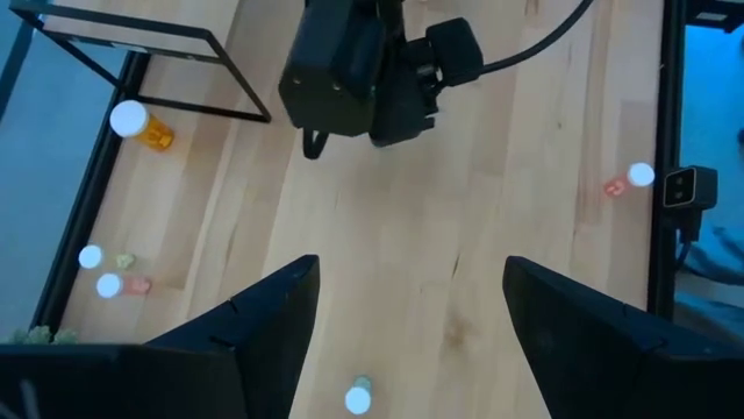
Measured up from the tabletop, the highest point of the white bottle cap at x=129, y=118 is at 3 inches.
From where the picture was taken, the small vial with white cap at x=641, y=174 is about 17 inches away.
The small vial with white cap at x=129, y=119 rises 3 inches from the tabletop.
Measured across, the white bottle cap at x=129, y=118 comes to 2 inches.
